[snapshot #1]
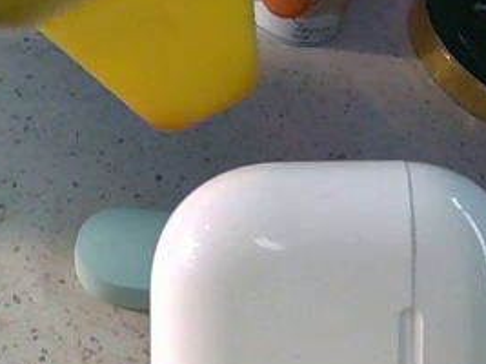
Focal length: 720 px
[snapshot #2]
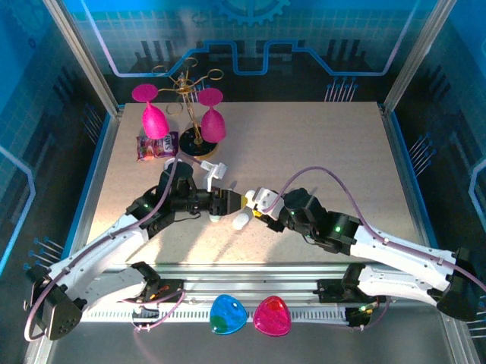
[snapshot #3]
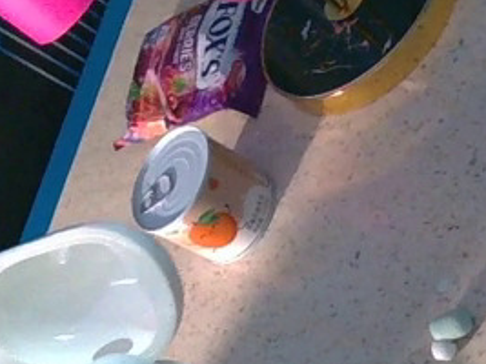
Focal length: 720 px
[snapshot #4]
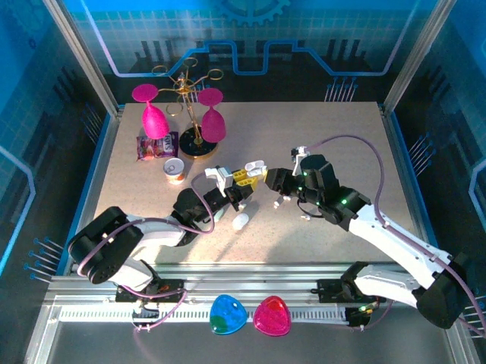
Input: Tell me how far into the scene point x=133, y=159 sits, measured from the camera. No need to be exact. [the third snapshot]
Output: 65 cm.
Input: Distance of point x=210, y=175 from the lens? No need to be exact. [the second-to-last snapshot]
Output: 45 cm.
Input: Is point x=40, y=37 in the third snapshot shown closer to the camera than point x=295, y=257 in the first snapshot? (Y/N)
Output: N.
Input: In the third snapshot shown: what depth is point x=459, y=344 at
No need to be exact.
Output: 34 cm.
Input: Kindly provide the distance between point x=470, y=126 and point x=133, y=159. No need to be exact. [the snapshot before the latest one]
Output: 34 cm.
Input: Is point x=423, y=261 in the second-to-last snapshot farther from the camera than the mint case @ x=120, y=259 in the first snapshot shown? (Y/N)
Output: Y.
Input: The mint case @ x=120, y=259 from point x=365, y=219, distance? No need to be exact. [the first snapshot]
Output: 24 cm.
